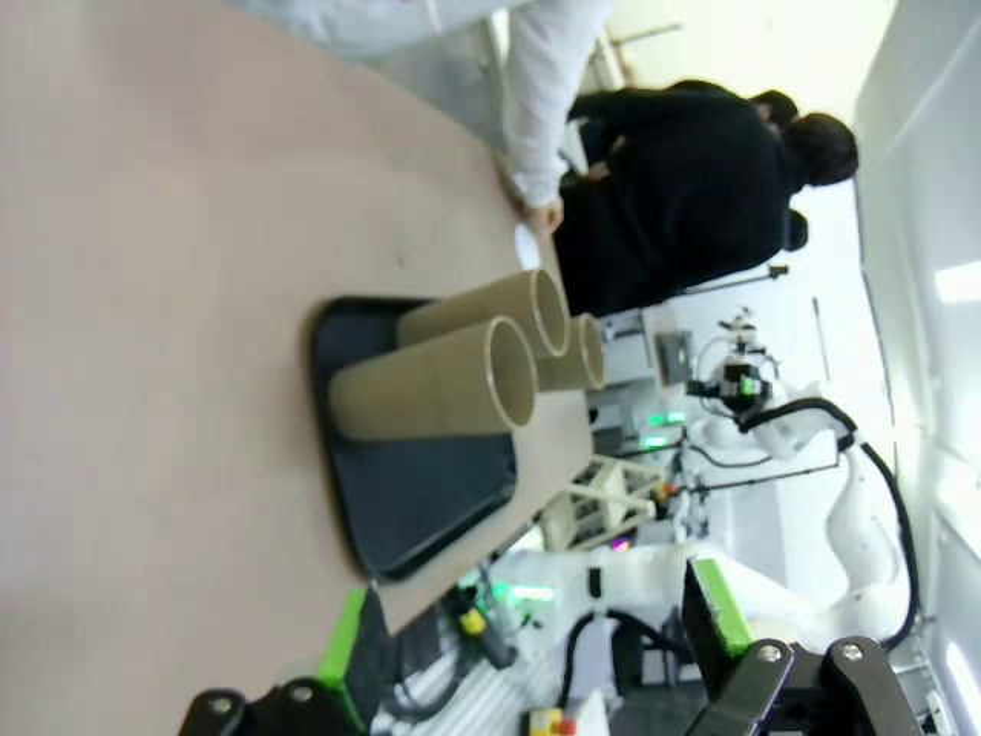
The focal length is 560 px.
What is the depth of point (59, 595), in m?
0.222
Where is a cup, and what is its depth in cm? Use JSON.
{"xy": [465, 382], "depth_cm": 38.8}
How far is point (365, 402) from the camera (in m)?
0.435
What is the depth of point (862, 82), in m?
2.934
